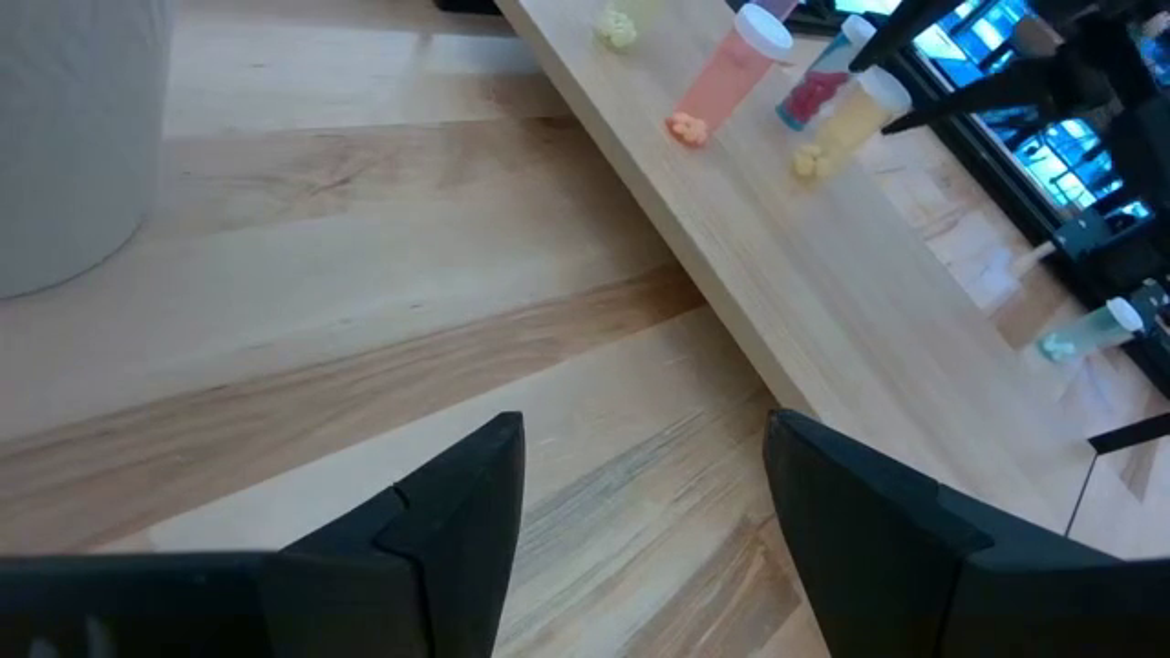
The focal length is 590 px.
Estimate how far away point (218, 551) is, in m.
0.159
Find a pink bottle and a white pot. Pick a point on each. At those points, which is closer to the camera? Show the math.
Pink bottle: at (757, 42), depth ≈ 24.7 cm
White pot: at (83, 46), depth ≈ 12.8 cm
Depths: 12.8 < 24.7
Answer: white pot
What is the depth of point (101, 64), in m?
0.134
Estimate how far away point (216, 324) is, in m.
0.188
